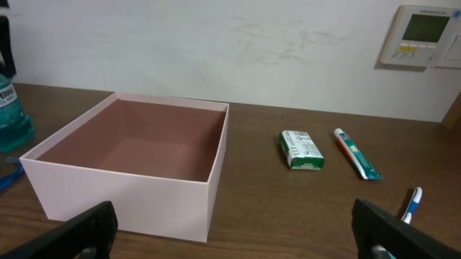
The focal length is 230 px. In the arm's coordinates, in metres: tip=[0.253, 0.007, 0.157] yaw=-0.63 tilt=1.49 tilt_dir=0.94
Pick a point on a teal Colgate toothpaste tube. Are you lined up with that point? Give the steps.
Teal Colgate toothpaste tube: at (367, 172)
Going straight down, the gripper lands: below the image
Offset right in the image ≈ 0.243 m
Offset up in the image ≈ 0.240 m
Image right, in the arm's axes = (cos(yaw), sin(yaw)) = (cos(-0.63), sin(-0.63)) = (0.808, -0.589)
Image up, in the arm's axes = (-sin(yaw), cos(yaw)) = (0.589, 0.808)
Move = offset right × image right + offset up × image up = 0.243 × (0.808, -0.589) + 0.240 × (0.589, 0.808) = (0.338, 0.051) m
Target = tip + move = (0.253, 0.007) + (0.338, 0.051) = (0.591, 0.058) m
Length of the move = √(0.338² + 0.051²) = 0.342 m
Lined up (within 0.02 m)? 0.342 ≥ 0.02, so no
